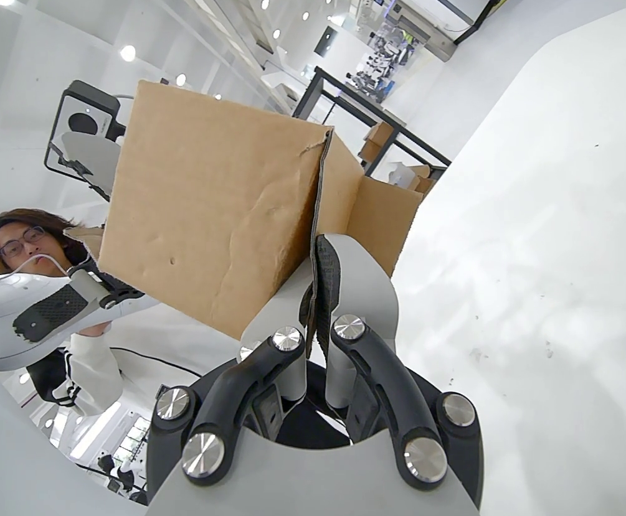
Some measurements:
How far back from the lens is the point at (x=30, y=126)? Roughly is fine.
3.35 meters.
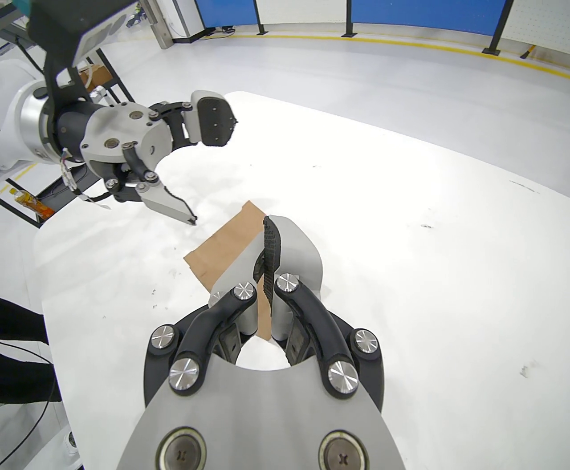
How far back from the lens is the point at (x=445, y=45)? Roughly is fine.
1.75 meters.
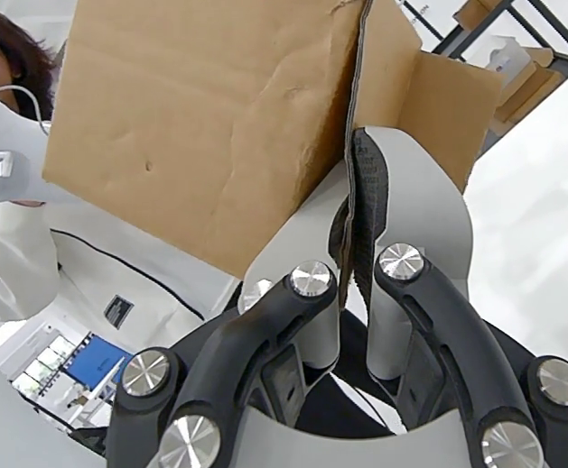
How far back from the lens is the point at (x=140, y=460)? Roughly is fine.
0.07 meters.
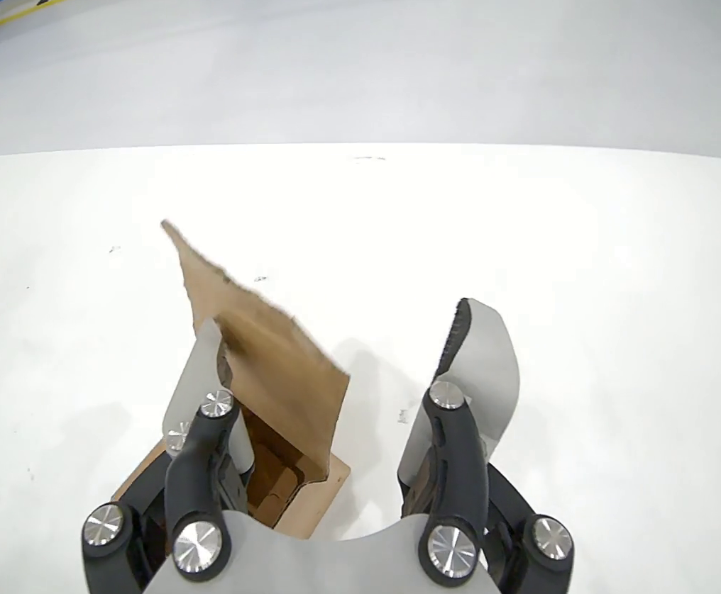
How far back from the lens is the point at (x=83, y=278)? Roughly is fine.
0.32 meters.
